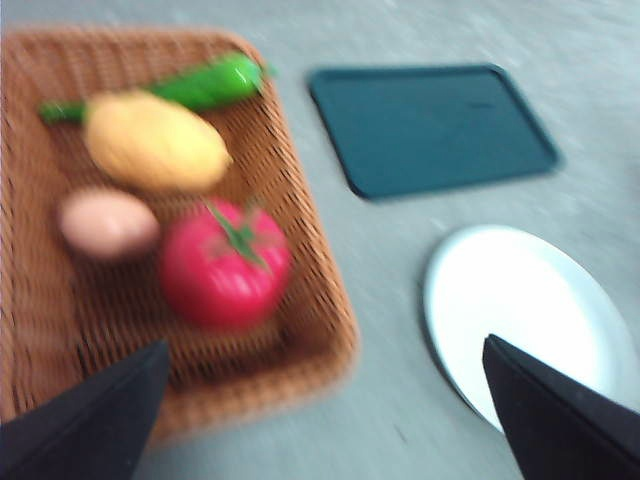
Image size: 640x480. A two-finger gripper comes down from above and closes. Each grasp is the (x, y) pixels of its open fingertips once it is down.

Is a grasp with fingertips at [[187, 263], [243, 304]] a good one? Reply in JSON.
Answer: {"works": false, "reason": "too_narrow"}

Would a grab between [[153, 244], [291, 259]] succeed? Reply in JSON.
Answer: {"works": true}

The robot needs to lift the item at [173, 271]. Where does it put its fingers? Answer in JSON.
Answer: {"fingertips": [[151, 257], [291, 283]]}

